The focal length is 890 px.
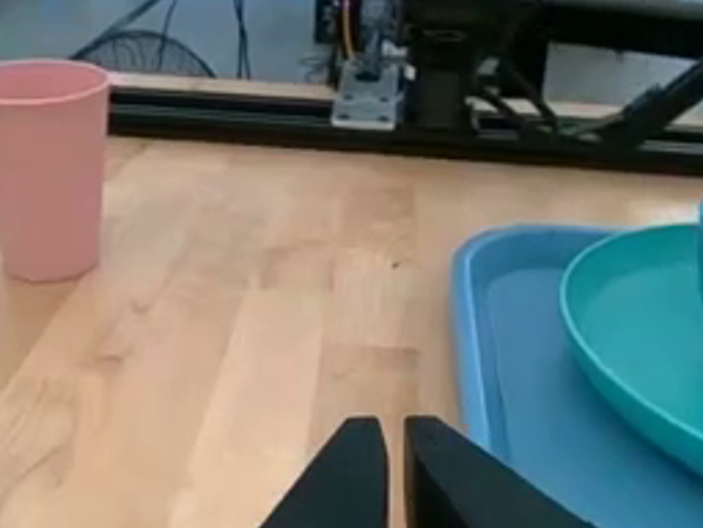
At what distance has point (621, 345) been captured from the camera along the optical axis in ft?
1.513

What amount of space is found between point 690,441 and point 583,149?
394 millimetres

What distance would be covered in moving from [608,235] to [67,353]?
1.058 ft

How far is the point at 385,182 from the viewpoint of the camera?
66.7 centimetres

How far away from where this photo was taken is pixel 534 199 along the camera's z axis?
25.75 inches

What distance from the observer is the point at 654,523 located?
357mm

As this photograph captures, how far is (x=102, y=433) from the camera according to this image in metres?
0.389

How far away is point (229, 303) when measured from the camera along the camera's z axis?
19.47 inches

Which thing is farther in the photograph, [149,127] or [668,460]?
[149,127]

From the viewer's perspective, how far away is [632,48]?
1049mm

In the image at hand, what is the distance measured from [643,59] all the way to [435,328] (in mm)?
690

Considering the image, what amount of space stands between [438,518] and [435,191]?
58.2 cm

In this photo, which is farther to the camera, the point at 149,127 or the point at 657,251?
the point at 149,127

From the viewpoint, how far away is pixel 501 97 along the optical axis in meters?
0.760

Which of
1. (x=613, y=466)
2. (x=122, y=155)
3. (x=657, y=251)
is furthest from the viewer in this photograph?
(x=122, y=155)

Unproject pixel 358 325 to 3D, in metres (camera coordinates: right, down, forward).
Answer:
(0.003, 0.034, 0.484)

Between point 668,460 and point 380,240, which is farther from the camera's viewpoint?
point 380,240

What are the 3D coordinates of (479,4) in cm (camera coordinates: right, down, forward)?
(9.1, -18.8, 65.8)

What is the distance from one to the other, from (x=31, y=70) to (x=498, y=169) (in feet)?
1.197

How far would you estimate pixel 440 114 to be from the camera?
0.718 meters

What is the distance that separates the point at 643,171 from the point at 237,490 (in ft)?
1.564

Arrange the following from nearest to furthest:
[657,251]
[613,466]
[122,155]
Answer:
[613,466] → [657,251] → [122,155]

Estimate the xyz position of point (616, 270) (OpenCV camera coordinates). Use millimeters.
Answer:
(146, 4, 504)
